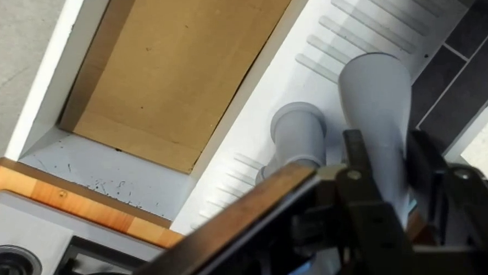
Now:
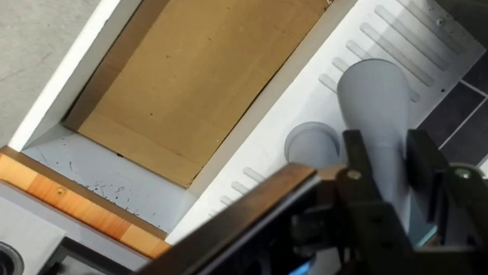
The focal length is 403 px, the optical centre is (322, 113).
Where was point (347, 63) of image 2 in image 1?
[323, 41]
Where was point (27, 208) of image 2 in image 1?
[33, 213]
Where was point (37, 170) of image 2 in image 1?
[36, 177]
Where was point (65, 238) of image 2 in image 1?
[74, 237]
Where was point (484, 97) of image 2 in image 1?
[465, 61]
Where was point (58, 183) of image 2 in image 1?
[58, 187]
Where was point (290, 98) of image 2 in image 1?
[270, 81]
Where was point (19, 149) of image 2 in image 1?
[16, 159]
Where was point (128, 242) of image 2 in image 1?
[135, 234]
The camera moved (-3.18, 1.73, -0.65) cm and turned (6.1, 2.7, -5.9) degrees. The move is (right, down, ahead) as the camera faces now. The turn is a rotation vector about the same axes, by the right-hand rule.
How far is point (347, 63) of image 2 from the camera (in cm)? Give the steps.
Match in image 1: (323, 41)
Lens distortion: small
Without the rotation = (323, 41) rotated by (-6.1, -2.7, 5.9) degrees = (309, 84)
Parallax in x = 309 - 347 = -38 px
Pixels from centre = 309 - 322 = -13 px
Depth = (focal length * move right - pixels from centre * move ahead) / parallax = (403 * (-3.18) - (-13) * (-0.65)) / (-38) = (-1281.54 - 8.45) / (-38) = -1289.99 / (-38) = 33.9 cm
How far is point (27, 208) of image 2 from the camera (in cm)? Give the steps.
Match in image 1: (33, 213)
Lens distortion: small
Without the rotation = (33, 213) rotated by (-6.1, -2.7, 5.9) degrees = (-18, 231)
Parallax in x = -18 - 27 = -45 px
Pixels from centre = -18 - 322 = -340 px
Depth = (focal length * move right - pixels from centre * move ahead) / parallax = (403 * (-3.18) - (-340) * (-0.65)) / (-45) = (-1281.54 - 221) / (-45) = -1502.54 / (-45) = 33.4 cm
